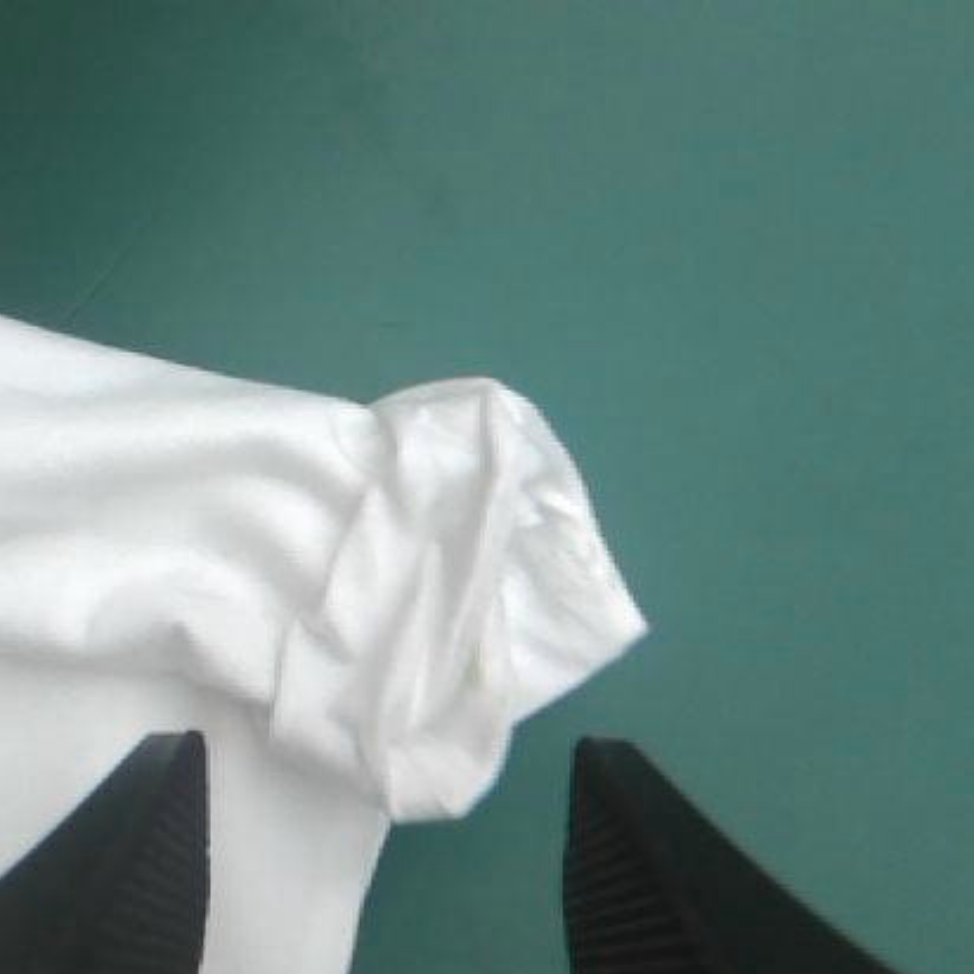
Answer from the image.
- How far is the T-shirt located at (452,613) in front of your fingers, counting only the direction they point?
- 6.0 centimeters
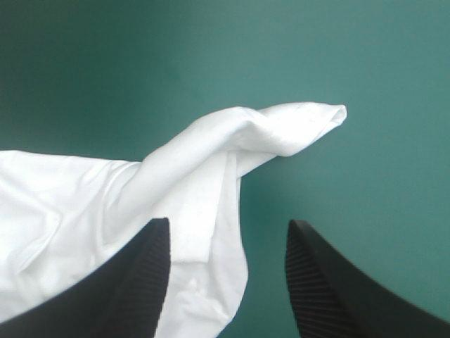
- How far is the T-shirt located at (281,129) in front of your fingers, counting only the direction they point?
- 11.3 centimeters
